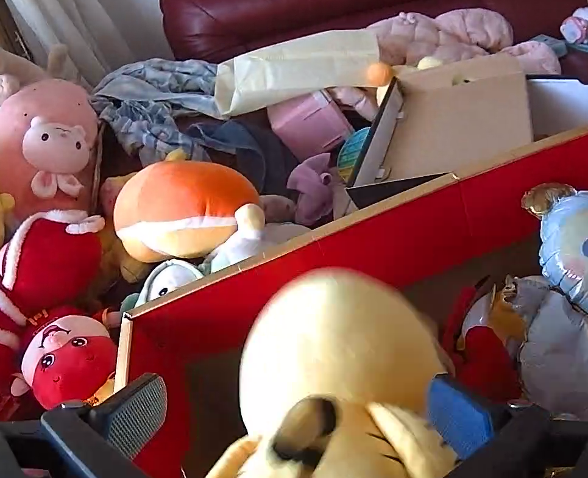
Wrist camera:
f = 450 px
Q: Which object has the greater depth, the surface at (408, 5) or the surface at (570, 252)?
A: Farther: the surface at (408, 5)
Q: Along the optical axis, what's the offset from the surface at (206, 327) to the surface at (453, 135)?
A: Approximately 267 mm.
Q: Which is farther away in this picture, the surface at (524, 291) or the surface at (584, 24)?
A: The farther one is the surface at (584, 24).
